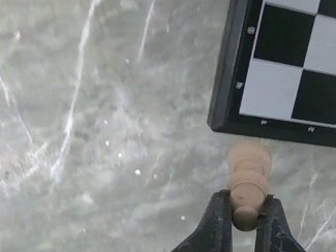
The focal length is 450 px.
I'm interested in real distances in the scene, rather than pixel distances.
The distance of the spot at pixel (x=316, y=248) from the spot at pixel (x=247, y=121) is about 13 centimeters.
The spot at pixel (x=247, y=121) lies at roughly 26 centimeters from the camera.
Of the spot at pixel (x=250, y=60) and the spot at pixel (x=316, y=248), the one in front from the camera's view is the spot at pixel (x=250, y=60).
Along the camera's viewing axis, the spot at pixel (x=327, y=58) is 26 centimeters out.
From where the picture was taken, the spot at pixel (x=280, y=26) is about 25 centimeters away.
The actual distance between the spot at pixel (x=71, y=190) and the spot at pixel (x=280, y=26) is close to 16 centimeters.
